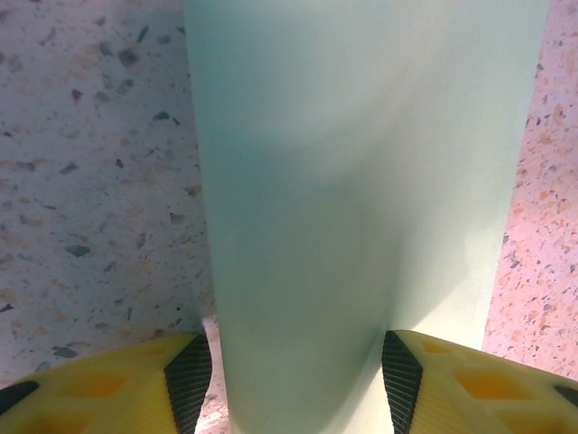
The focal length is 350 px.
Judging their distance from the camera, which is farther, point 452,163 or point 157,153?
point 452,163

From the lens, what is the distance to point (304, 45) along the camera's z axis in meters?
0.07

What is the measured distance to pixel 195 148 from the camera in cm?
7.3

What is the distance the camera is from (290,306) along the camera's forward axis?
3.67 inches

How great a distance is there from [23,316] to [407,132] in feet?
0.32

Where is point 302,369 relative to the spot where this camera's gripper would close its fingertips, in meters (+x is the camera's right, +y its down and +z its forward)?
(0.003, 0.011, 0.010)

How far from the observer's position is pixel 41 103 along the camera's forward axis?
63 millimetres

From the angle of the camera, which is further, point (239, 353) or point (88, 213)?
point (239, 353)

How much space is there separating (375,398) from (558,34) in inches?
4.54

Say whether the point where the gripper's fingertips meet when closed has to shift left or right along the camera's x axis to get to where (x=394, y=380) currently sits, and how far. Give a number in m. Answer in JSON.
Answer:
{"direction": "right", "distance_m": 0.024}

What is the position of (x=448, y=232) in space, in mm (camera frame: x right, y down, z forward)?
(46, 5, 100)

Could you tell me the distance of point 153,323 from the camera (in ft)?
0.28

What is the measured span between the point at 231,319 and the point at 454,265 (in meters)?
0.07

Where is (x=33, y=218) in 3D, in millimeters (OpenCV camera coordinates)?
(-51, 0, 70)

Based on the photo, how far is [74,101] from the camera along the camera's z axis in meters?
0.07

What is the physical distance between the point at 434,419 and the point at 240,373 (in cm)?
5.5

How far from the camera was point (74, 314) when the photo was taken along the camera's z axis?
0.08 metres

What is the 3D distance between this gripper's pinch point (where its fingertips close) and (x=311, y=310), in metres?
0.01

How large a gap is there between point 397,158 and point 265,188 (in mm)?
34

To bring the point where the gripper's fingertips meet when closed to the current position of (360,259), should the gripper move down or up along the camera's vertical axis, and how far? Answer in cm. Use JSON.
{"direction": "up", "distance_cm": 2.3}

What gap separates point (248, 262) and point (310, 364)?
4.0cm

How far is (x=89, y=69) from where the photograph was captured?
0.06m

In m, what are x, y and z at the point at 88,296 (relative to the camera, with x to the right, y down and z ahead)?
(-0.045, 0.018, 0.078)

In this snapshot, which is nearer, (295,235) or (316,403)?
(295,235)

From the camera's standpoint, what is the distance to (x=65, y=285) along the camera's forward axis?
0.08 metres
